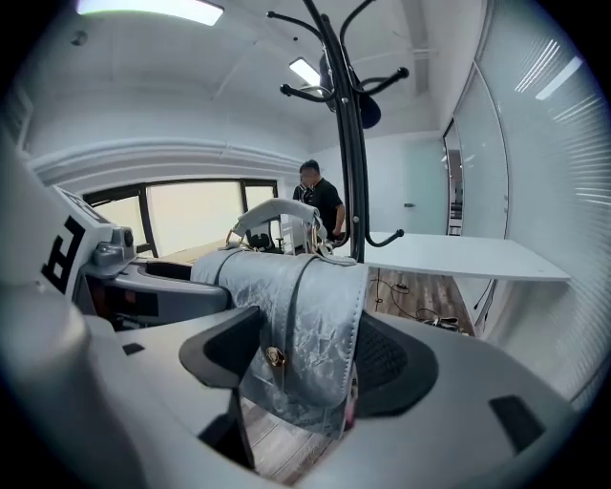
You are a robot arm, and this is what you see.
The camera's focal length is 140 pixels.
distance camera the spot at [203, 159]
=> roughly 65.9 inches
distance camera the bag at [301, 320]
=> roughly 2.9 inches
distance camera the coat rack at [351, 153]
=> roughly 9.8 inches
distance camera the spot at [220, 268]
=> roughly 4.3 inches
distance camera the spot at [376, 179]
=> roughly 104.8 inches
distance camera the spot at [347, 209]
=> roughly 11.6 inches
